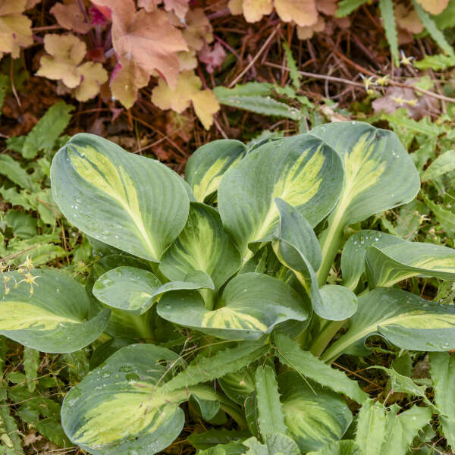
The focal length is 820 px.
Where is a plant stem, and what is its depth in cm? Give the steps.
Pixel: (325, 337)
Edge pixels: (312, 353), (344, 319)
Size in pixels = sqrt((344 - 312)**2 + (353 - 319)**2) = 47 px
Real size ~ 4.1 cm
Depth = focal length * real size / size in pixels = 820 * 4.1 / 47 = 71.5 cm
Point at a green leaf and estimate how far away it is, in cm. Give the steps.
Pixel: (237, 309)
Edge pixels: (158, 313), (302, 302)
Size in pixels = sqrt((302 - 158)**2 + (313 - 302)**2) = 144 px
Real size ~ 11.2 cm
Depth = focal length * real size / size in pixels = 820 * 11.2 / 144 = 63.8 cm
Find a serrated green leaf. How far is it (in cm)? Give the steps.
Pixel: (316, 368)
Edge pixels: (275, 343), (365, 400)
Size in pixels = sqrt((365 - 275)**2 + (400 - 343)**2) = 107 px
Real size ~ 8.6 cm
Depth = focal length * real size / size in pixels = 820 * 8.6 / 107 = 65.9 cm
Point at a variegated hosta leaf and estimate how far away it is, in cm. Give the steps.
Pixel: (365, 179)
Edge pixels: (323, 283), (381, 130)
Size in pixels = sqrt((381 - 323)**2 + (283 - 130)**2) = 164 px
Real size ~ 15.1 cm
Depth = focal length * real size / size in pixels = 820 * 15.1 / 164 = 75.5 cm
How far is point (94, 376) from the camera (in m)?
0.66
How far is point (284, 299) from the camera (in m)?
0.65
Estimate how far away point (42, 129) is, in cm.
98.1
